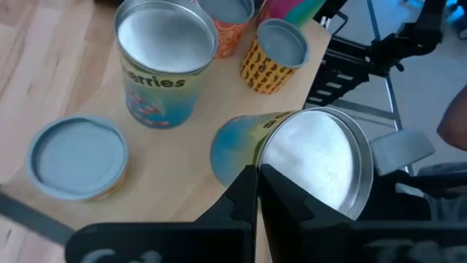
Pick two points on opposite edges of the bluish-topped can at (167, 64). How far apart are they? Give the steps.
Physical span ≈ 5.5 cm
Opposite edges: (122, 64), (208, 64)
Span in the image = 208 - 122 = 86 px
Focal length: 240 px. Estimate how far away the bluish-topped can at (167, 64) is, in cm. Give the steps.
Distance = focal length · physical span / span in the image = 240 · 5.5 / 86 = 15.3 cm
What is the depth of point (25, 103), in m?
0.322
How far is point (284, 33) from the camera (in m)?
0.263
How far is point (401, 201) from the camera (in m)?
0.702
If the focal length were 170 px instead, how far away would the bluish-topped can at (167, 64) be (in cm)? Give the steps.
Distance = focal length · physical span / span in the image = 170 · 5.5 / 86 = 10.9 cm
